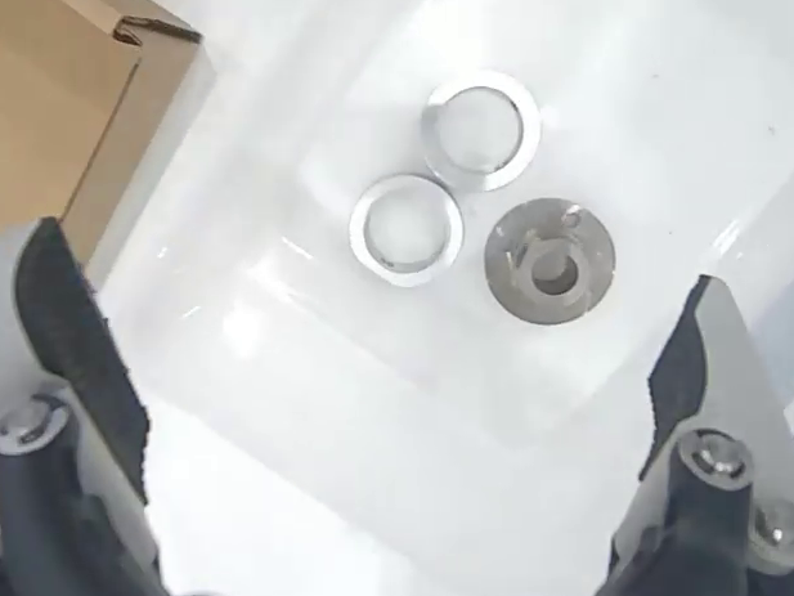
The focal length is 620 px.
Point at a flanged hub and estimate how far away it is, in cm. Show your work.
Position in the image: (548, 263)
Edges: (484, 261), (614, 261)
Size in the image = 614 − 484 = 130 px
Physical size ≈ 5.5 cm
Depth = focal length × physical size / size in the image = 620 × 5.5 / 130 = 26.2 cm
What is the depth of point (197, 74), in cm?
27.1
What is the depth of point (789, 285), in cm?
26.6
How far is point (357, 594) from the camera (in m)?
0.32
